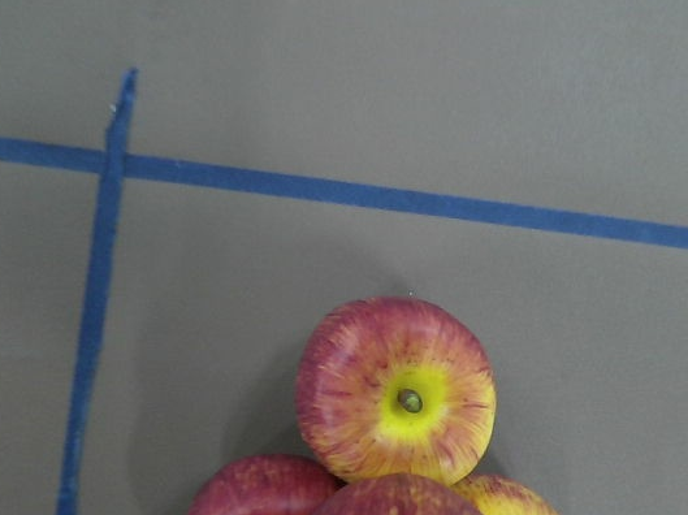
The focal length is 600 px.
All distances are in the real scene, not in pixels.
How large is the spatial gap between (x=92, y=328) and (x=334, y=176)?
118 millimetres

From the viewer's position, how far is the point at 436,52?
265 millimetres

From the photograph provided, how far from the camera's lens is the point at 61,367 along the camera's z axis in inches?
9.72

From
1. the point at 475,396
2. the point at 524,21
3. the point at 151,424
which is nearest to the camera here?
the point at 475,396

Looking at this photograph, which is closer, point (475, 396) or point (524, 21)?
point (475, 396)

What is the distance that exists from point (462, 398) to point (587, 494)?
0.337 ft

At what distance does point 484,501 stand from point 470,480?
1.3 cm

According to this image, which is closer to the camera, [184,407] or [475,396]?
[475,396]

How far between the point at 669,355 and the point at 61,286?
260 mm

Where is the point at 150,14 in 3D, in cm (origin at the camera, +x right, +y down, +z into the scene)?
(-8.2, -10.3, 25.9)

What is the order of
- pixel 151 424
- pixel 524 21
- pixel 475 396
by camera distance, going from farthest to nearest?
pixel 524 21 > pixel 151 424 > pixel 475 396

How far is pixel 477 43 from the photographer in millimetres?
266

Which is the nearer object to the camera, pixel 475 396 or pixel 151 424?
pixel 475 396

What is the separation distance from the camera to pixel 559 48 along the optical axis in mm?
268

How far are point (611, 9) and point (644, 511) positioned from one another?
22.2cm

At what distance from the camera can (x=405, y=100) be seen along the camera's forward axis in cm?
26.2

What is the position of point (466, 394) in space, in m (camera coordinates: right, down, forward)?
(0.040, 0.045, 0.198)

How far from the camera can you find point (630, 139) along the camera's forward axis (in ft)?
0.875

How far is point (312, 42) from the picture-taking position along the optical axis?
26.2 cm

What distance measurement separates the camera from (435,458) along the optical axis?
195mm

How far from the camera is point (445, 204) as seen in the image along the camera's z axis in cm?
25.9

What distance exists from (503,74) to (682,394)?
161 millimetres

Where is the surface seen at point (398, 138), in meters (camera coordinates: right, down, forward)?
(0.024, -0.051, 0.261)
